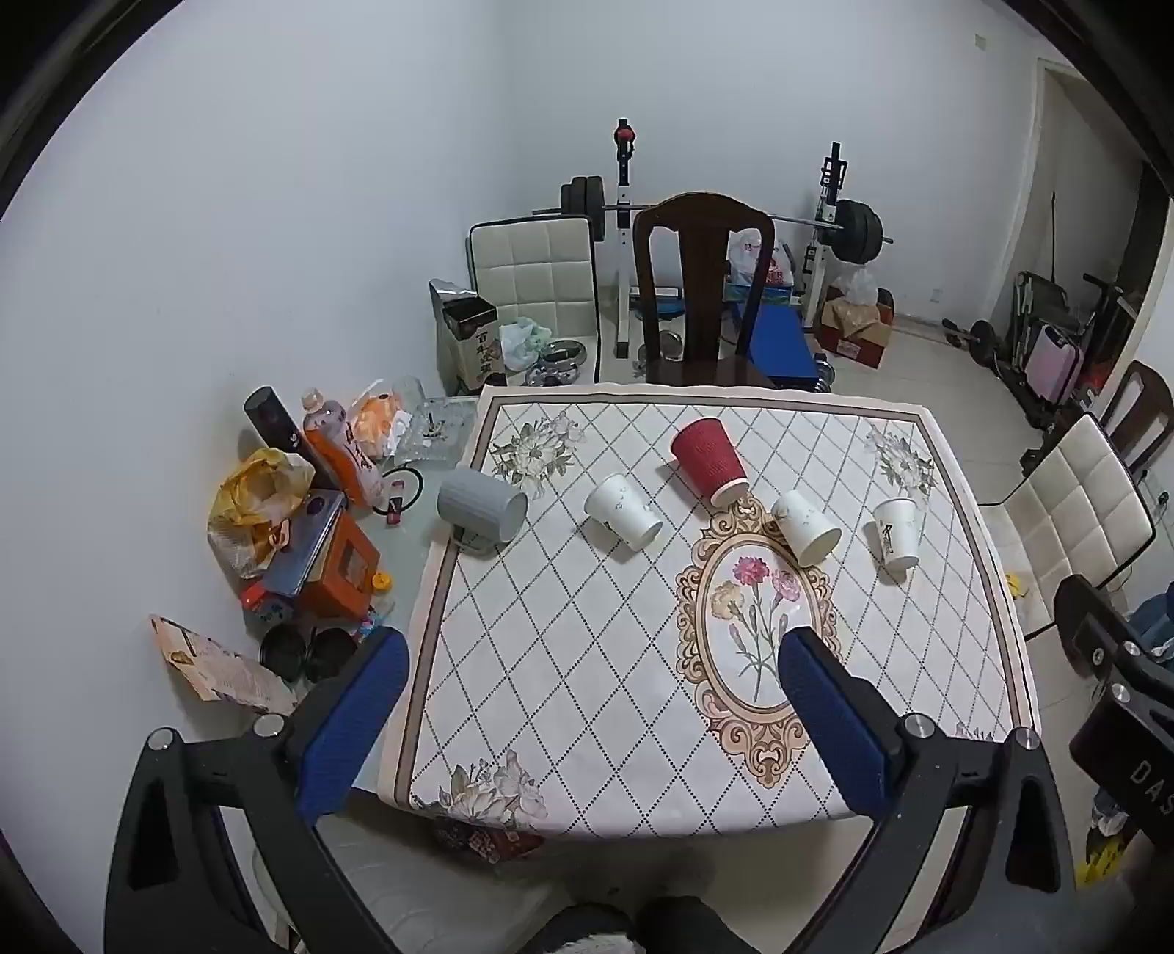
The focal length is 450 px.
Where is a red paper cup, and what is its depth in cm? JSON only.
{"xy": [703, 448], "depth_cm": 61.9}
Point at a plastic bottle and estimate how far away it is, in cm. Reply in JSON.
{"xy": [328, 428], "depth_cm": 54.7}
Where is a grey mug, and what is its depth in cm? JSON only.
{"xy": [475, 501], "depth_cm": 58.2}
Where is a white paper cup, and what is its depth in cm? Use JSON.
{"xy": [805, 525], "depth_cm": 54.1}
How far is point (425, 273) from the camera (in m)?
1.049
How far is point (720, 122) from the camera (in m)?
1.545
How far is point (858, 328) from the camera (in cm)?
187.6
